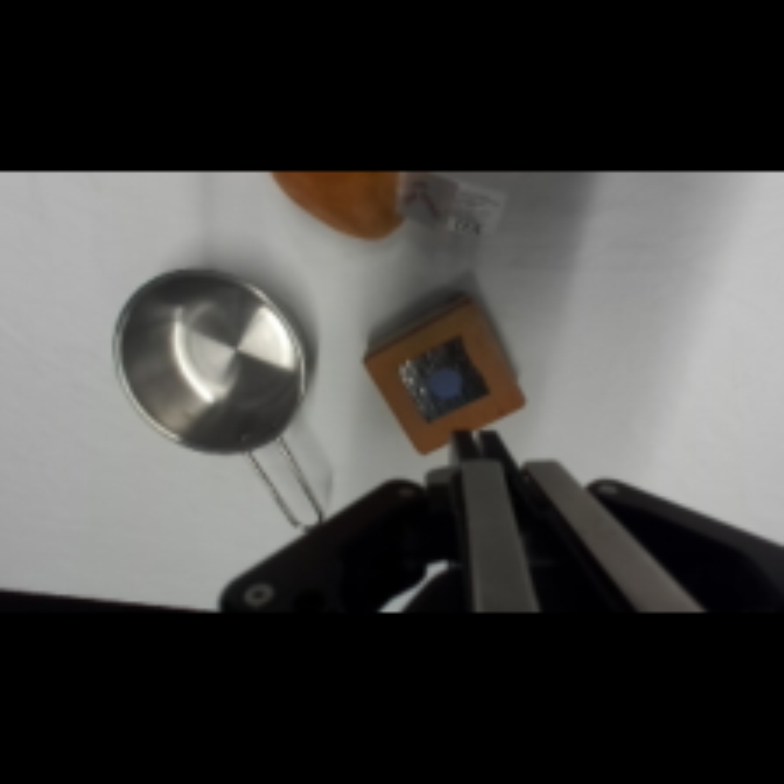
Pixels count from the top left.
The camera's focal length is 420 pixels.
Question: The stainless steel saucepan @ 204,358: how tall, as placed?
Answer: It stands 0.047 m high.

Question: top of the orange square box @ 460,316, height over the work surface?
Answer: It reaches 0.041 m.

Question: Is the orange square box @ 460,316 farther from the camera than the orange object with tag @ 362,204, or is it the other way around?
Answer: My answer is the orange square box.

